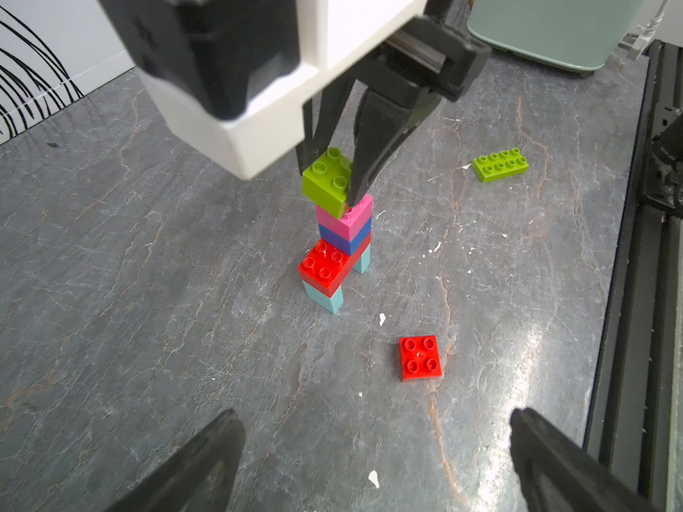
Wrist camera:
Are the gripper's fingertips right or left of the small green brick at column 326, row 179 from this viewpoint? right
Is the loose red brick at column 420, row 359 to be moved right or left in the image to line up with the gripper, which stays still? left
So in this frame, is the half-built giraffe off to the left or the right of the gripper? left
Tell me if the loose red brick at column 420, row 359 is up or down from the small green brick at column 326, row 179 in this photo. down
Compared to the small green brick at column 326, row 179, is the half-built giraffe down or up on screen? down
